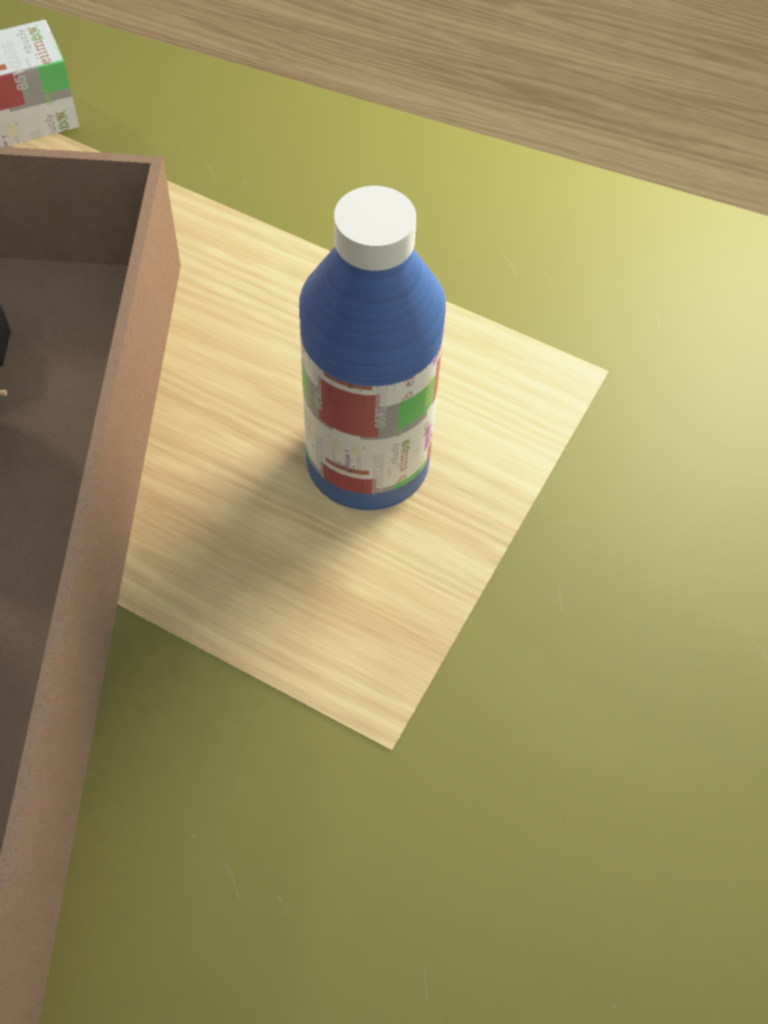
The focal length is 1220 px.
> What's the z-distance of the bottle at pixel [370, 355] from the camera, in centimeters? Use a full sentence.
The distance between the lens and the bottle at pixel [370, 355] is 47.3 cm.
> How much is the distance from pixel [761, 1011] to pixel [63, 536], in centimeters? Use a full sentence.
Measured point to point, pixel [761, 1011] and pixel [63, 536] are 35.0 cm apart.
> Distance from the bottle at pixel [370, 355] to pixel [145, 177], in centimeters? Use a full sentence.
Going straight from pixel [145, 177] to the bottle at pixel [370, 355] covers 18.6 cm.
> Not the pixel distance, the real one: how far is pixel [732, 726] from pixel [25, 699], in centimeters? Tell me briefly.
Going straight from pixel [732, 726] to pixel [25, 699] covers 29.9 cm.
> Say the depth of pixel [761, 1011]. Use centimeters. Use a full sentence.
The distance from the camera to pixel [761, 1011] comes out to 46.0 cm.
> am i right that pixel [8, 329] is further from camera than pixel [25, 699]
Answer yes or no.
yes
> Depth to pixel [109, 154], please. Use centimeters. Tell me briefly.
The range from the camera to pixel [109, 154] is 57.9 cm.
